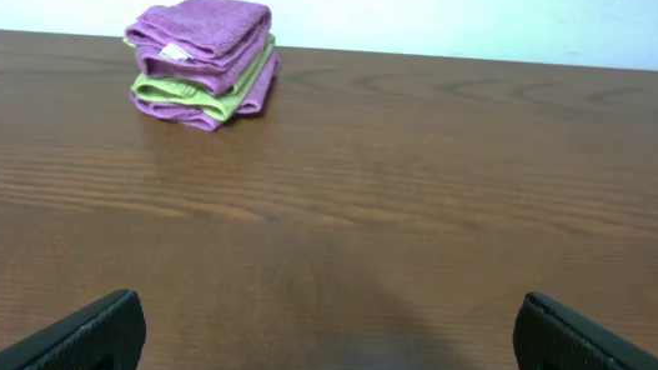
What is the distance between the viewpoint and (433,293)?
28.4 centimetres

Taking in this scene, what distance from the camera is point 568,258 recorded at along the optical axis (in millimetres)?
317

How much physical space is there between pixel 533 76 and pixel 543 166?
22.3cm

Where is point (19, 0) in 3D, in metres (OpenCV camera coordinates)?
(-0.442, -0.263, 0.561)

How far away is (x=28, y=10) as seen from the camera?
569 mm

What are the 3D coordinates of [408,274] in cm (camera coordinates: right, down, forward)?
(5.8, 6.4, 29.5)

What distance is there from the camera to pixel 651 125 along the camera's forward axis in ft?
1.58

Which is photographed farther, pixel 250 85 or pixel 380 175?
pixel 250 85

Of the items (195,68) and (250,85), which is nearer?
(195,68)

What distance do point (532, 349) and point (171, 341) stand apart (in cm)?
21.7

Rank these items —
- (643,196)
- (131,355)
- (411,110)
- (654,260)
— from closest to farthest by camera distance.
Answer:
1. (131,355)
2. (654,260)
3. (643,196)
4. (411,110)

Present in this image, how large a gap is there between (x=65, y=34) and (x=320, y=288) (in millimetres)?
563

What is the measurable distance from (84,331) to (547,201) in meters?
0.38

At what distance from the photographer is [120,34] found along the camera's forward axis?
0.59m

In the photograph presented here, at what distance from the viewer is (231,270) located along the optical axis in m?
0.29

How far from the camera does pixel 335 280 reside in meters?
0.29

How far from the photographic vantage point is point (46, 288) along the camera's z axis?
267 millimetres

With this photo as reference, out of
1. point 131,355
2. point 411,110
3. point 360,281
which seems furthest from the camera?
point 411,110

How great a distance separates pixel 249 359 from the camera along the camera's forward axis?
24.1 cm

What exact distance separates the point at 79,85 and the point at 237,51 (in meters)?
0.22

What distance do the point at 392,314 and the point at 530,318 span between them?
0.19 m

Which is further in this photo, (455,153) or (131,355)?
(455,153)

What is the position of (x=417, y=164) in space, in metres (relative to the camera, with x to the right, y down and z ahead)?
(0.086, -0.020, 0.394)
